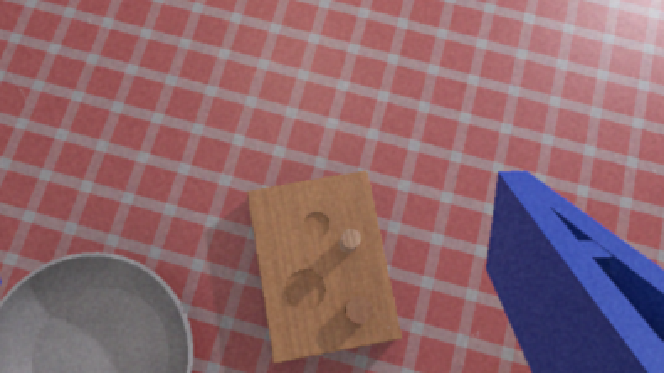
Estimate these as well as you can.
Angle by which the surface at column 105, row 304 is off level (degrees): 0
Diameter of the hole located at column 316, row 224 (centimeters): 1.6
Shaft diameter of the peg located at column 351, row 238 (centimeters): 1.1
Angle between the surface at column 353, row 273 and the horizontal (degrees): 0
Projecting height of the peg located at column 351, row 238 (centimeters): 2.5
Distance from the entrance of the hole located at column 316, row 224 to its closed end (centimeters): 0.3
